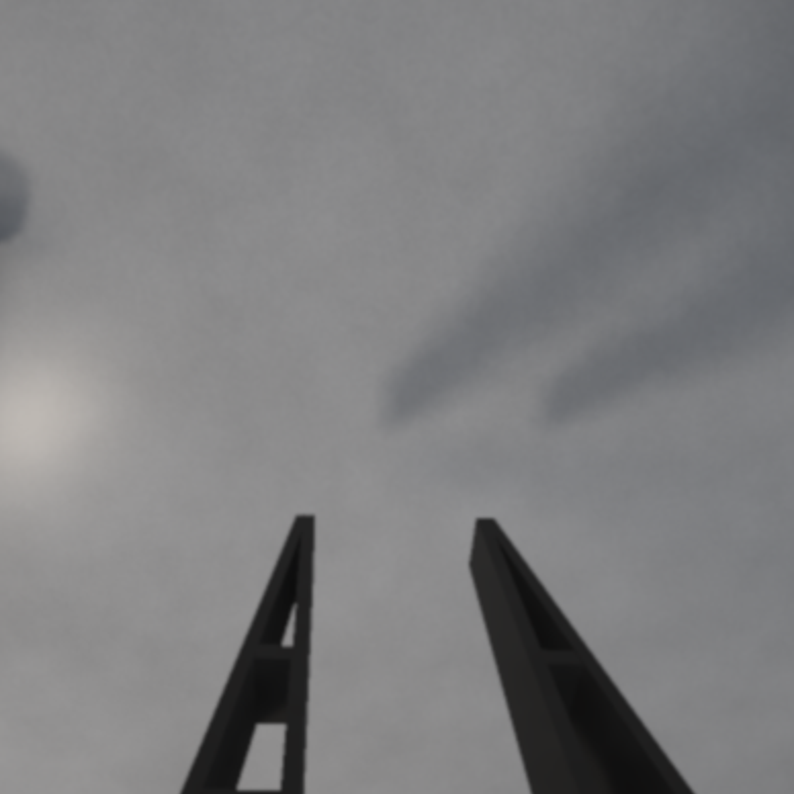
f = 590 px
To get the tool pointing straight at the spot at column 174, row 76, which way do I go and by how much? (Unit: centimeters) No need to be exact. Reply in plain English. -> Centering the claw on the spot at column 174, row 76 means moving it 3 cm to the left and 6 cm up.
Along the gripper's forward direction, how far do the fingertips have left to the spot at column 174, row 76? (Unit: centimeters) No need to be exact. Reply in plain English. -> Only counting the approach direction, the spot at column 174, row 76 is forward of the fingertip plane by 2 cm.
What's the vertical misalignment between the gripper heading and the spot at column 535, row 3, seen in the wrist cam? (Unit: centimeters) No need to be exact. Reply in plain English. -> In the gripper frame, the spot at column 535, row 3's up/down displacement from the approach line is 7 cm up.
